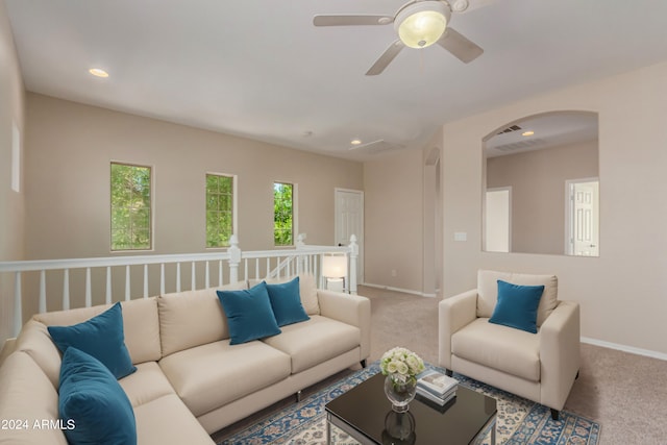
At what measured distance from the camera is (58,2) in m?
2.12

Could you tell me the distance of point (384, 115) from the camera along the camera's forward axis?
13.8 ft

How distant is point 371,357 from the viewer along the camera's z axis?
9.86 feet

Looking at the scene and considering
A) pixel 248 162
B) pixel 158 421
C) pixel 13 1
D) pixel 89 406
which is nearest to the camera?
pixel 89 406

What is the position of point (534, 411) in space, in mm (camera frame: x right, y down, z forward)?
(1385, 1302, 2139)

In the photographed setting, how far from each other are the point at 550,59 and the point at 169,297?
151 inches

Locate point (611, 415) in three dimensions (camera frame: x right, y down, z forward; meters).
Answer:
(1.86, 1.29, 2.07)

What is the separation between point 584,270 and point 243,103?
14.4 feet

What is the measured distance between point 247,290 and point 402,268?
430 centimetres

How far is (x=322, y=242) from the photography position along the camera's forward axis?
20.7 ft

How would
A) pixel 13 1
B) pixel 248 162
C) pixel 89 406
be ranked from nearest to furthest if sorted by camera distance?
pixel 89 406, pixel 13 1, pixel 248 162

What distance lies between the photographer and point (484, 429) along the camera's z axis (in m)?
1.47

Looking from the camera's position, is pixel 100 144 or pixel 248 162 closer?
pixel 100 144

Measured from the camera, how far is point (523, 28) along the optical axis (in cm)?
240

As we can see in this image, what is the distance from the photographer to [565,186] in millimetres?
5488

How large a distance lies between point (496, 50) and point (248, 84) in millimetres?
2409

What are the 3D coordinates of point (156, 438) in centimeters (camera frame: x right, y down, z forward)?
(-74, 90, 129)

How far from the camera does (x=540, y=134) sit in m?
5.01

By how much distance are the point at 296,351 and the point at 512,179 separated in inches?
228

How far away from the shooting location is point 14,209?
2.65m

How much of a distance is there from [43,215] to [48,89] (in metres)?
1.40

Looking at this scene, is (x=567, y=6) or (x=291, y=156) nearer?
(x=567, y=6)

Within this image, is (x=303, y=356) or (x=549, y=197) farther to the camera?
(x=549, y=197)
